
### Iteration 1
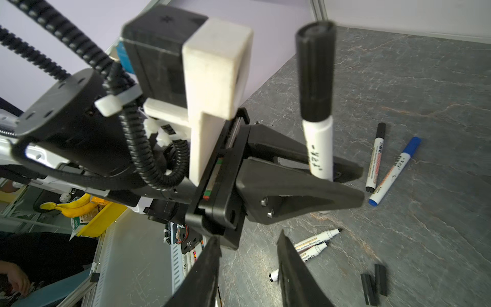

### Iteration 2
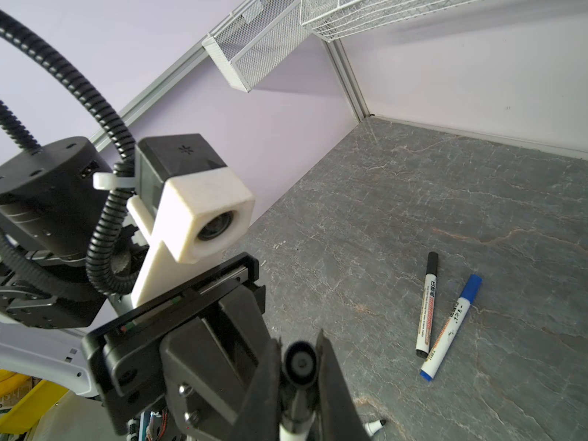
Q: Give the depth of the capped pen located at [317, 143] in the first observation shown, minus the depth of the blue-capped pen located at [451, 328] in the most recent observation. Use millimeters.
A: -214
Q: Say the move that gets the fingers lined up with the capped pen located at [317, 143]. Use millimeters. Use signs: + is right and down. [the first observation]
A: 36, -50
